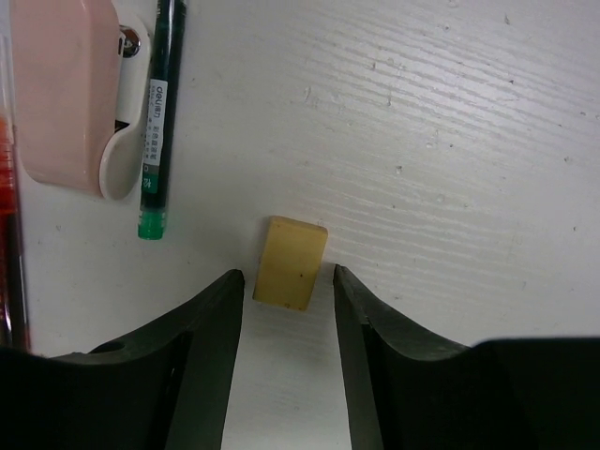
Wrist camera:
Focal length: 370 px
Estimate how far from the lens point [314, 269] is. Answer in mm. Leave out the unit.
=> 140
How much distance separates the camera from point [552, 202]? Answer in mm. Leave out the unit.
=> 145
From this vantage point, how far off is point [356, 329]? Answer in mm. Leave out the unit.
=> 90
Tell me how far into the scene point [398, 194] sits, measured from the camera. Answer in mm. Leave out the unit.
=> 145
I want to know how far point [314, 167] is from the camera. Answer in mm. Leave out the unit.
=> 143
What is the distance between the camera and point [305, 236]? Answer in mm. Leave out the unit.
=> 139
